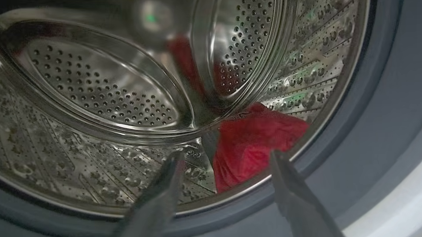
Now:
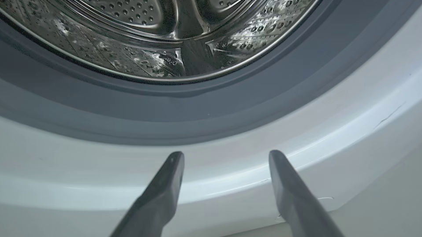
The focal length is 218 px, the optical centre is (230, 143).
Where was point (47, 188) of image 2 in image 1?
out of view
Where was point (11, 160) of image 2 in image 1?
out of view
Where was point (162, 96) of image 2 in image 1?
[194, 229]
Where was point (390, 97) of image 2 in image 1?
[419, 191]
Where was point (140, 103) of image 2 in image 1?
out of view
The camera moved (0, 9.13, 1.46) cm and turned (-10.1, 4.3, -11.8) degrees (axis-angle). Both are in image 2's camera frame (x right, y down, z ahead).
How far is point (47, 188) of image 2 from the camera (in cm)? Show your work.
Same point in image 1: out of view, so can't triangulate
Depth ≈ 20.8 cm
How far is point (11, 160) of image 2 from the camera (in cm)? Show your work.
Same point in image 1: out of view, so can't triangulate
Depth ≈ 18.5 cm
